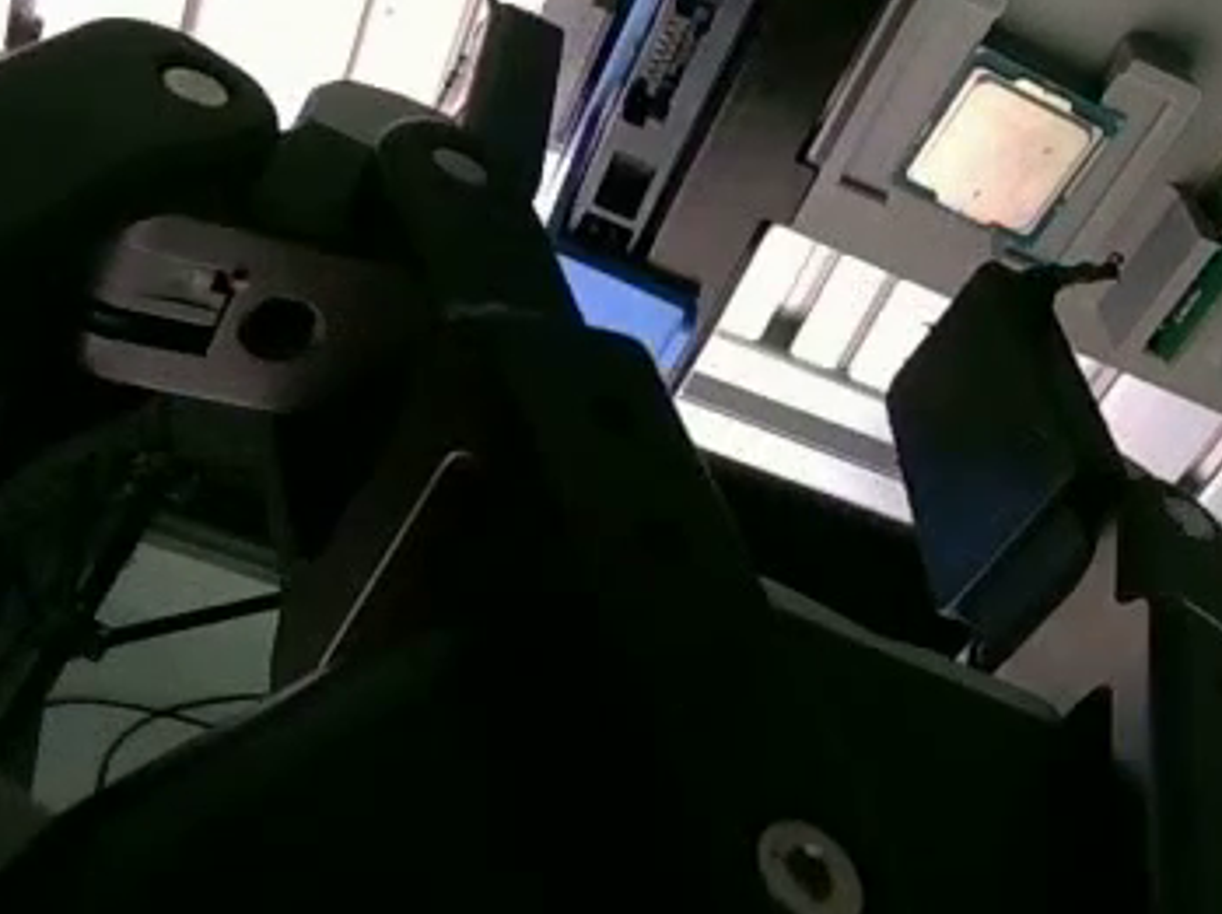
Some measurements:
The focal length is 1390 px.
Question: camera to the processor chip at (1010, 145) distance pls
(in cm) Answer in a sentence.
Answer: The processor chip at (1010, 145) lies at roughly 29.9 cm from the camera.

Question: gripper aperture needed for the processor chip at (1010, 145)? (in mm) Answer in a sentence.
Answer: To grasp the processor chip at (1010, 145), the gripper must open about 32 mm.

